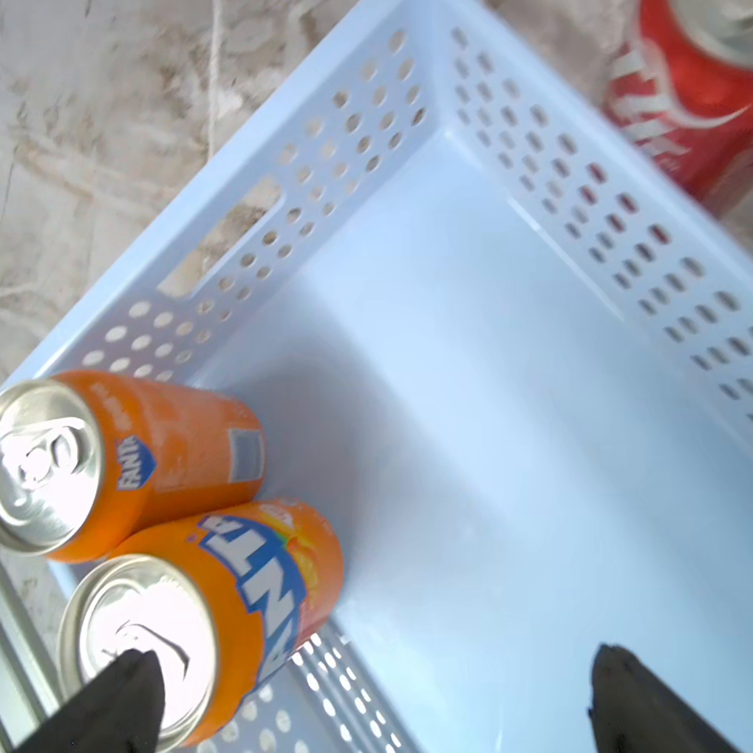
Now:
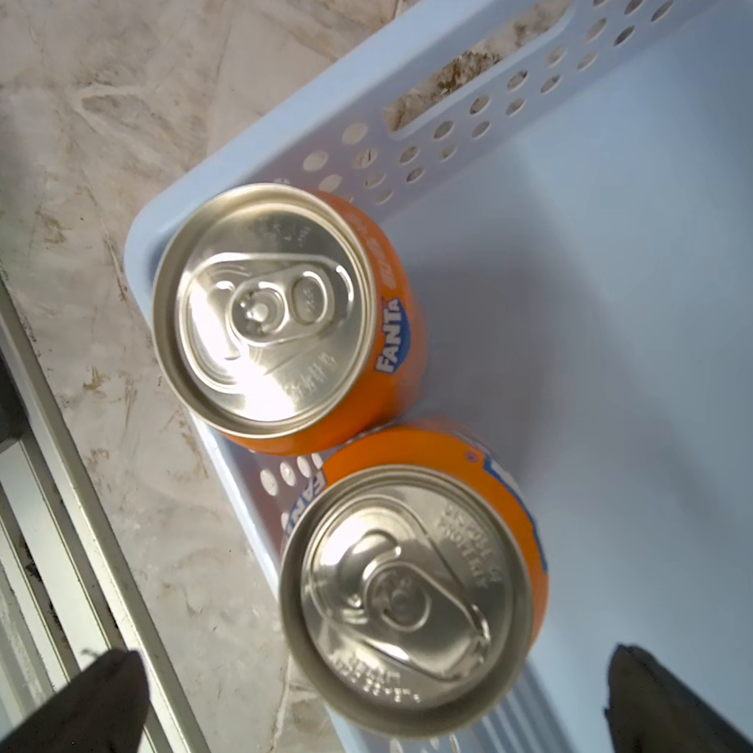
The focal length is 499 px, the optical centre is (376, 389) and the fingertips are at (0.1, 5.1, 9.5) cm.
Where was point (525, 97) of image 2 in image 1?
[289, 243]
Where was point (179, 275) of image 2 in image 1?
out of view
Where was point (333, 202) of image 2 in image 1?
[80, 378]
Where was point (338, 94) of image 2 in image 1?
[117, 287]
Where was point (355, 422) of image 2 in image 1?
[118, 528]
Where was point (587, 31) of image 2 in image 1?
[310, 194]
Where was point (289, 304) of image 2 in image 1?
[51, 456]
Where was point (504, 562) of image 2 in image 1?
[205, 611]
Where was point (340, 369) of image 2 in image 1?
[89, 495]
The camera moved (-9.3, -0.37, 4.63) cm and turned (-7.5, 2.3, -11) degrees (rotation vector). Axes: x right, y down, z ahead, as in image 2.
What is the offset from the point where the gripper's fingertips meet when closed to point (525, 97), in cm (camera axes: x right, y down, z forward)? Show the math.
In image 1: (289, 243)
Lens distortion: small
Without the rotation = (289, 243) rotated by (7.5, -2.3, 11) degrees = (301, 151)
Shift in x = 301 - 525 = -224 px
Pixels from centre = 301 - 376 = -75 px
Depth = (focal length · move right - pixels from centre · move ahead) / shift = (499 · (-9.3) - (-75) · 4.63) / (-224) = (-4640.7 - (-347.25)) / (-224) = -4293.45 / (-224) = 19.2 cm
Right of the camera ≈ 5.7 cm
Down from the camera ≈ -10.5 cm
Offset = (right, down, depth) - fingertips = (5.7, -10.5, 19.2) - (0.1, 5.1, 9.5) = (5.6, -15.6, 9.7) cm
Between the fingers? no
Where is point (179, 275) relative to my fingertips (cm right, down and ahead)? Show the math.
In image 1: out of view, so can't triangulate
Estimated depth ≈ 11.8 cm
Right of the camera ≈ -4.7 cm
Down from the camera ≈ -2.5 cm
Offset = (right, down, depth) - fingertips = (-4.7, -2.5, 11.8) - (0.1, 5.1, 9.5) = (-4.8, -7.6, 2.3) cm
Between the fingers? no
